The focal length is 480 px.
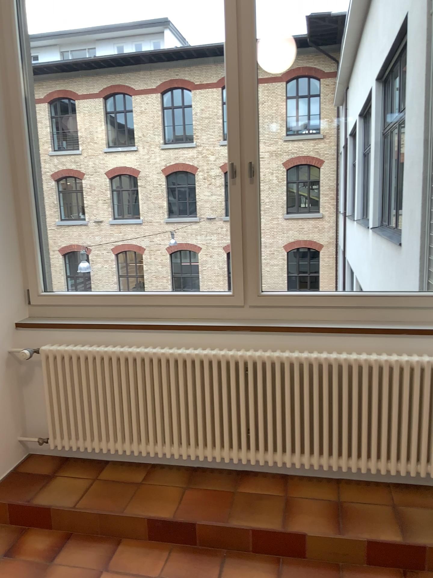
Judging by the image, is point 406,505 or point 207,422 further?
point 207,422

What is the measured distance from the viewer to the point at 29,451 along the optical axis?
281 cm

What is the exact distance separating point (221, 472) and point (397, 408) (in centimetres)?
99

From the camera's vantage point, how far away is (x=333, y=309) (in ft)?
8.09

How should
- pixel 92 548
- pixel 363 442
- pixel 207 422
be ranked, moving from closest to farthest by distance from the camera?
pixel 92 548 < pixel 363 442 < pixel 207 422

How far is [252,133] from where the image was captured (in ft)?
7.92

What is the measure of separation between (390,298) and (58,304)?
5.94 ft

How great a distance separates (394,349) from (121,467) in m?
1.60

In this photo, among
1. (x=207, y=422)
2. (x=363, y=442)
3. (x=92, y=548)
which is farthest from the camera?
(x=207, y=422)

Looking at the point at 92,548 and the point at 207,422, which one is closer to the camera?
the point at 92,548

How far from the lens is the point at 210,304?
258cm

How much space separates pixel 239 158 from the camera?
2.39 m

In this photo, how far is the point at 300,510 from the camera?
223 cm

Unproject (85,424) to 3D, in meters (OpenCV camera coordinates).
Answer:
(-0.72, 0.79, 2.67)

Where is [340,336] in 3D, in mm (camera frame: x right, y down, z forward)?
(635, 273, 2434)

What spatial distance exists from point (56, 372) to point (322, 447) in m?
1.48

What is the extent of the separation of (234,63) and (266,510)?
7.00 feet

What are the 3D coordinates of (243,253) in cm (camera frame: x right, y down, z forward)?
(15, -16, 250)

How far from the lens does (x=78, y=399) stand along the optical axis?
8.70 feet

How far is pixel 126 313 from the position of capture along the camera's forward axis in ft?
8.74

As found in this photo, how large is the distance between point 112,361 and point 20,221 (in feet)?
3.29

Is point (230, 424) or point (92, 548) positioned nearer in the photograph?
point (92, 548)

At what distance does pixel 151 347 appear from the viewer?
256cm
